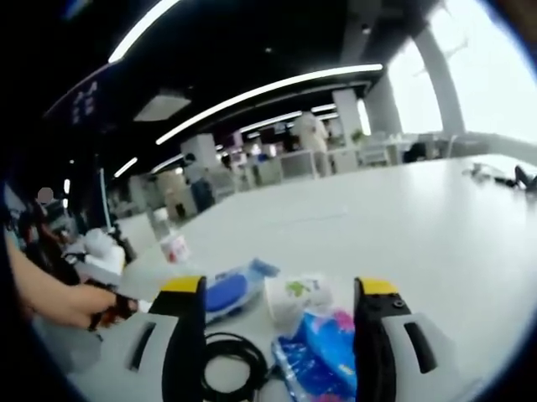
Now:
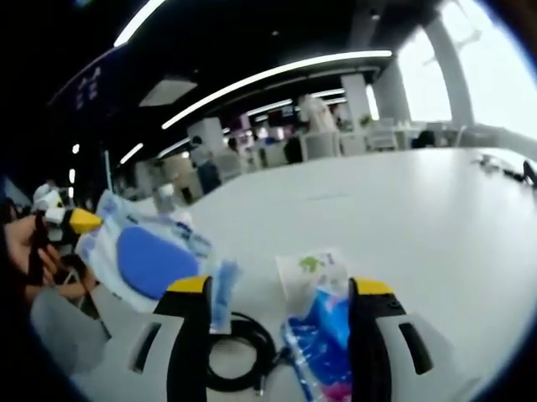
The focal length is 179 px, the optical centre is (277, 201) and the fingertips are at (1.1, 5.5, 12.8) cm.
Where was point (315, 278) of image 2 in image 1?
[301, 302]
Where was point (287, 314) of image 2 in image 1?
[276, 334]
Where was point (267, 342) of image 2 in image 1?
[259, 359]
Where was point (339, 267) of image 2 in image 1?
[324, 292]
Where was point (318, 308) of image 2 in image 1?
[305, 328]
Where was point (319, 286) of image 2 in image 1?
[305, 308]
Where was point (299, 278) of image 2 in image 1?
[286, 302]
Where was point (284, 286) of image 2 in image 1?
[272, 309]
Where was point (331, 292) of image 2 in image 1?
[317, 314]
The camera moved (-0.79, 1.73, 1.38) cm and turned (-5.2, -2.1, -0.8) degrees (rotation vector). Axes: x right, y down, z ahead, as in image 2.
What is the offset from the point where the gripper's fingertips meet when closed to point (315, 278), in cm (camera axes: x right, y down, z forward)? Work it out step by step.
Same point in image 1: (301, 302)
Lens distortion: significant, but it mostly cancels in the depth
With the camera's turn undone = (301, 302) rotated by (5.2, 2.1, 0.8) degrees = (305, 282)
Parallax in x = 305 − 315 = -10 px
Pixels from centre = 305 − 277 = 28 px
Depth = (focal length × move right − pixels from centre × move ahead) ÷ parallax = (179 × (-0.79) − 28 × 1.38) ÷ (-10) = (-141.41 − 38.64) ÷ (-10) = -180.05 ÷ (-10) = 18.0 cm
Right of the camera ≈ 4.2 cm
Down from the camera ≈ 8.5 cm
Offset = (right, down, depth) − fingertips = (4.2, 8.5, 18.0) − (1.1, 5.5, 12.8) = (3.1, 3.0, 5.2) cm
If I closed now, would that point be between the fingertips? no
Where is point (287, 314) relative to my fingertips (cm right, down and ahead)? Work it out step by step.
Same point in image 1: (276, 334)
Lens distortion: too large to triangulate
Depth ≈ 19.2 cm
Right of the camera ≈ 1.2 cm
Down from the camera ≈ 14.3 cm
Offset = (right, down, depth) − fingertips = (1.2, 14.3, 19.2) − (1.1, 5.5, 12.8) = (0.1, 8.8, 6.4) cm
If I closed now, would that point be between the fingertips? no
